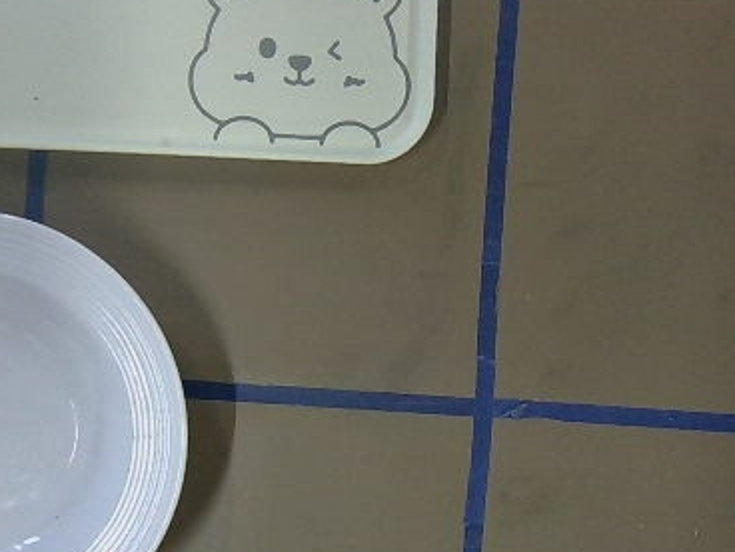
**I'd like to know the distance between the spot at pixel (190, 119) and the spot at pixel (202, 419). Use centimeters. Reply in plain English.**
That's roughly 16.0 cm.

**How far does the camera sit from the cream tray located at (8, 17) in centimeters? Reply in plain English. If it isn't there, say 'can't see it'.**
Its depth is about 51.3 cm.

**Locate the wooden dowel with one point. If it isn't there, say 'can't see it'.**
can't see it

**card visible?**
no

